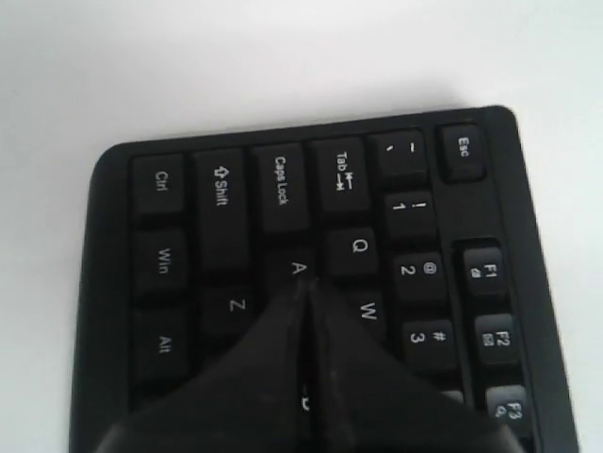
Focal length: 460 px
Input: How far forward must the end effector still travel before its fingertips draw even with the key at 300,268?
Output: about 2.2 centimetres
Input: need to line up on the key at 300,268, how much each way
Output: left: 0.1 centimetres, up: 0.8 centimetres
